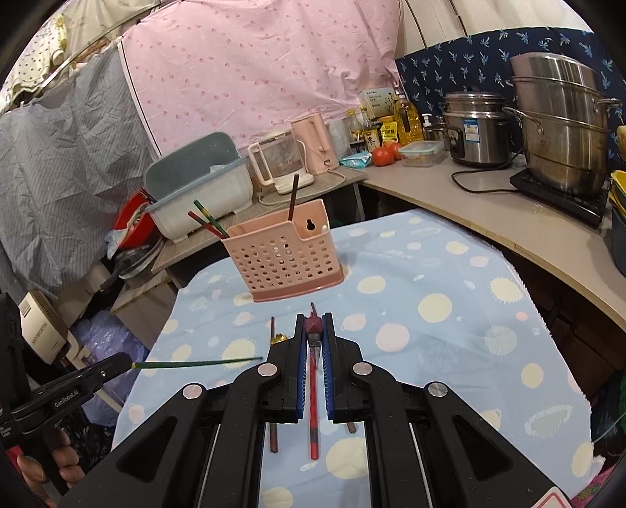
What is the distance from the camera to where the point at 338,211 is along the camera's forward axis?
3.310 feet

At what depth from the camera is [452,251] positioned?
41.5 centimetres

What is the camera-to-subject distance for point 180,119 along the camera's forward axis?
78.2 centimetres

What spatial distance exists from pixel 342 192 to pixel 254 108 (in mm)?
542

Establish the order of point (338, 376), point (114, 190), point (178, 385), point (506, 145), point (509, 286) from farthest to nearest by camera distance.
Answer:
point (114, 190)
point (506, 145)
point (178, 385)
point (509, 286)
point (338, 376)

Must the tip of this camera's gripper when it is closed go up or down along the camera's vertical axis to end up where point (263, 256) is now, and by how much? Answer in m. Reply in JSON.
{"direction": "up", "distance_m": 0.047}

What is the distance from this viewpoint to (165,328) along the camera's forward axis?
47.7cm

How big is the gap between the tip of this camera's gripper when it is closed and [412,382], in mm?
193

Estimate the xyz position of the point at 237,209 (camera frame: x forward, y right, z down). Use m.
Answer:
(0.827, -0.277, -0.192)

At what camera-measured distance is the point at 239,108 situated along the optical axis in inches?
33.64

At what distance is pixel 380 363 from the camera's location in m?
0.281

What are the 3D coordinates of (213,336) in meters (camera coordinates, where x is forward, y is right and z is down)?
(0.416, -0.192, 0.138)

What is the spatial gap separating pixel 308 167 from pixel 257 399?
0.961m

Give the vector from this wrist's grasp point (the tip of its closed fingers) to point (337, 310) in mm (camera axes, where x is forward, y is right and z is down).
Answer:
(257, 35, 41)

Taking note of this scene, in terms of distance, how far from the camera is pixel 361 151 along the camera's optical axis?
1.038 m

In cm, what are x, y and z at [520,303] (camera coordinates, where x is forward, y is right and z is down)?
(26.2, 30.7, 6.1)

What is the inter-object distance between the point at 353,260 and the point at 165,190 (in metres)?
0.859

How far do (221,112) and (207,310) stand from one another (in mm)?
838

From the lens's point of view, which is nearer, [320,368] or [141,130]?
[320,368]

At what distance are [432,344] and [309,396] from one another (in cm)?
16.9

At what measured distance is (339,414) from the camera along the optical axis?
0.062 meters

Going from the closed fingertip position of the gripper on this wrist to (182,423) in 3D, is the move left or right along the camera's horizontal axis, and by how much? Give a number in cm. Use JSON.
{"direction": "left", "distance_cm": 3.6}

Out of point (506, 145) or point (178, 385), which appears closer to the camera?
point (178, 385)

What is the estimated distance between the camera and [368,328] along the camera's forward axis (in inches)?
13.20

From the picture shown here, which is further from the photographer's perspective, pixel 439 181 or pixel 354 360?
pixel 439 181

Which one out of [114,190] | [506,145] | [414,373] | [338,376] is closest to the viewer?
[338,376]

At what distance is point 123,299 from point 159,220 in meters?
0.400
